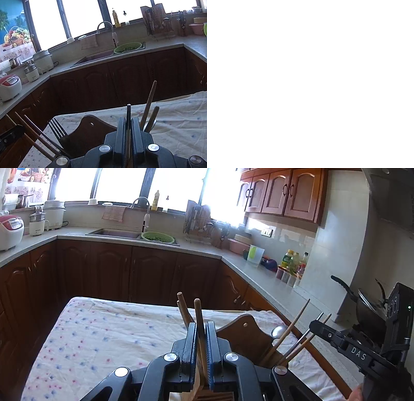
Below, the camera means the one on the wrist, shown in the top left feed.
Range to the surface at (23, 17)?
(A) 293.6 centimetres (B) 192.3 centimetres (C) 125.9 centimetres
B
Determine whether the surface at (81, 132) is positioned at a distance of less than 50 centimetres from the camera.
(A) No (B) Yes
B
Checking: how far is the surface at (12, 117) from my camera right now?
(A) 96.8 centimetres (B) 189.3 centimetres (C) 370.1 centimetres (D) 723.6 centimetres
A
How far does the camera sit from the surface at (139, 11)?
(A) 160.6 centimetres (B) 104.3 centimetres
A
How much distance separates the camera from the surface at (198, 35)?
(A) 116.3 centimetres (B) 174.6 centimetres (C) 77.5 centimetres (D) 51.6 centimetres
A
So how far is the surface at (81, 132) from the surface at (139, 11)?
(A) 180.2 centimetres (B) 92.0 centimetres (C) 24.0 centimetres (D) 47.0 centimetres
A
